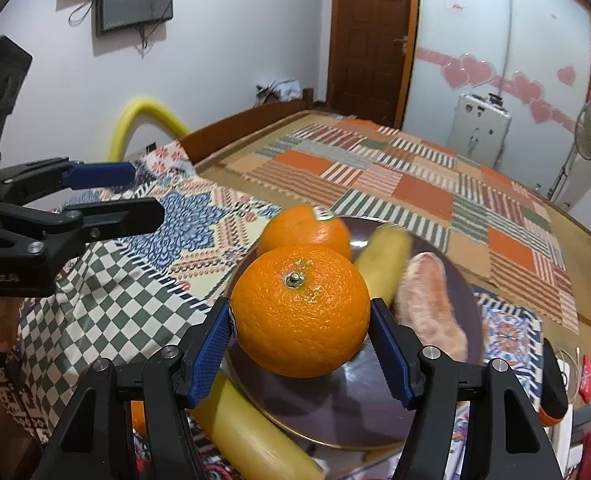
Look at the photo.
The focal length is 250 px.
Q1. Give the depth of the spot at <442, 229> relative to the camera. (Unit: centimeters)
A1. Roughly 55.2 cm.

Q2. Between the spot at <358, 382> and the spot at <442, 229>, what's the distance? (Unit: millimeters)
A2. About 543 mm apart.

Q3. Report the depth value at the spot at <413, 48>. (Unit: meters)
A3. The depth is 1.260 m.

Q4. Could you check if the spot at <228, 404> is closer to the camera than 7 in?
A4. yes

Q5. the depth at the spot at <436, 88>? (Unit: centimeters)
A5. I'd estimate 139.8 cm.

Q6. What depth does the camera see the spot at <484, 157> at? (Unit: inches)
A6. The depth is 46.6 in.

